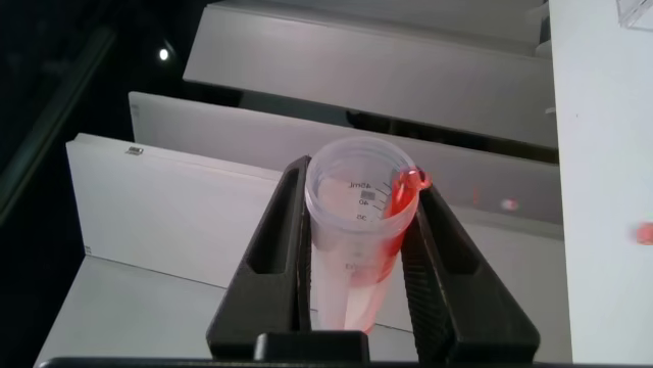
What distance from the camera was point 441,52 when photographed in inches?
60.43

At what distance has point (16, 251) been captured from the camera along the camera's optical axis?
188.3 centimetres

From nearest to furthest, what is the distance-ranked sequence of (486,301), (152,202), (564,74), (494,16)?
(486,301), (564,74), (152,202), (494,16)

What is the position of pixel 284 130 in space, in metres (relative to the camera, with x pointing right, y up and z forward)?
(-0.126, 0.183, 1.148)

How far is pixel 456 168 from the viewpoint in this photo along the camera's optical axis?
3.531ft

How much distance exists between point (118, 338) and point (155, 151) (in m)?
0.614

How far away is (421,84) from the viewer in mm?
1523

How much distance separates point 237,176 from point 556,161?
1483 mm

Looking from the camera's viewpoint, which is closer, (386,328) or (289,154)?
(386,328)

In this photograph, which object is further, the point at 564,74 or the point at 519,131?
the point at 519,131

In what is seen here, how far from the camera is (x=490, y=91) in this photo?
4.919 feet

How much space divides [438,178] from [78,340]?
1271 millimetres

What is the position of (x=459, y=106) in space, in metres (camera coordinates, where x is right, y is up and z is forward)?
(0.632, 0.347, 1.497)

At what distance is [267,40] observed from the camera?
160.2 centimetres

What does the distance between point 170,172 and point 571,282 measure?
0.933m

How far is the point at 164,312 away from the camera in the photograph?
1070 mm

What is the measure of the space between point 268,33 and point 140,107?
72.7 centimetres

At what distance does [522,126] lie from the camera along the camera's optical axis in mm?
1470

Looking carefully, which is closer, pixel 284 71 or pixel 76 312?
pixel 76 312

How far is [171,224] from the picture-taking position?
3.362 feet

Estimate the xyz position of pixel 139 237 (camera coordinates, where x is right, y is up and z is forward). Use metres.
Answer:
(-0.591, -0.177, 1.070)

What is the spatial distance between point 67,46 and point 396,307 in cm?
242.4

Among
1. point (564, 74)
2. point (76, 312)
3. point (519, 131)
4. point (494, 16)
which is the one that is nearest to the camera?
point (564, 74)
